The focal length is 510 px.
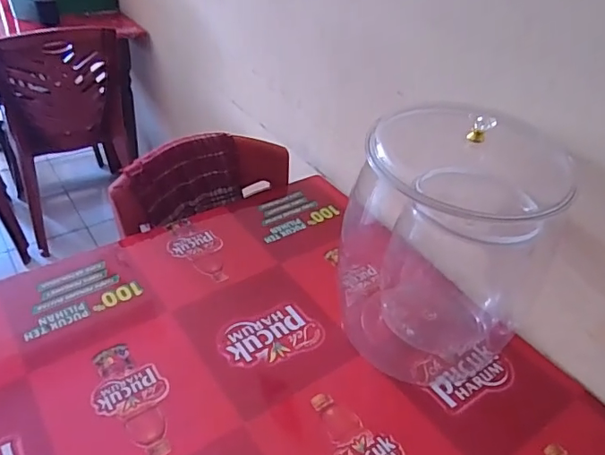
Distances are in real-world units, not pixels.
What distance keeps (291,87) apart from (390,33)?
13.68 inches

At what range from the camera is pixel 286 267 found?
93.8 cm

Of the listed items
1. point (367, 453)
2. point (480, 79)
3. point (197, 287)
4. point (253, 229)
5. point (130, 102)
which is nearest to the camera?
point (367, 453)

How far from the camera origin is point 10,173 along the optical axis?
2.199 meters

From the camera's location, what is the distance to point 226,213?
3.430 ft

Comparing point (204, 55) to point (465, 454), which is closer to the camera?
point (465, 454)

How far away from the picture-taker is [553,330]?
79.7cm

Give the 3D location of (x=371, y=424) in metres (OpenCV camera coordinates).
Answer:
(0.096, 0.274, 0.705)

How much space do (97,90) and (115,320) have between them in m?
1.141

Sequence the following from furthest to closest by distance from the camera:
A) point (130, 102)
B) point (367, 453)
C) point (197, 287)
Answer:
1. point (130, 102)
2. point (197, 287)
3. point (367, 453)

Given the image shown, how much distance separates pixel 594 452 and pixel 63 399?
72.5 centimetres

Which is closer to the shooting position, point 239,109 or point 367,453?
point 367,453

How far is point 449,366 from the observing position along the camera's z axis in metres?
0.779

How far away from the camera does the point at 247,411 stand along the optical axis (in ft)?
2.307

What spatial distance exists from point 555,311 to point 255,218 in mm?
570

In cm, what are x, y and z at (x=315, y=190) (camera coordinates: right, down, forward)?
(2.9, -8.4, 115.0)

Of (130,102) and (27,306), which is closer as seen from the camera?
(27,306)

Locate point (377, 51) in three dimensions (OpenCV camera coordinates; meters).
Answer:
(0.136, -0.321, 0.926)

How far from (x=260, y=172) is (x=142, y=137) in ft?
3.769

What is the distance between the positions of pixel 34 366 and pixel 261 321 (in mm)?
338

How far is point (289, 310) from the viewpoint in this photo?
856mm

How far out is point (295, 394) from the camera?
0.731 m

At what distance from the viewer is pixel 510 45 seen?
2.437 ft
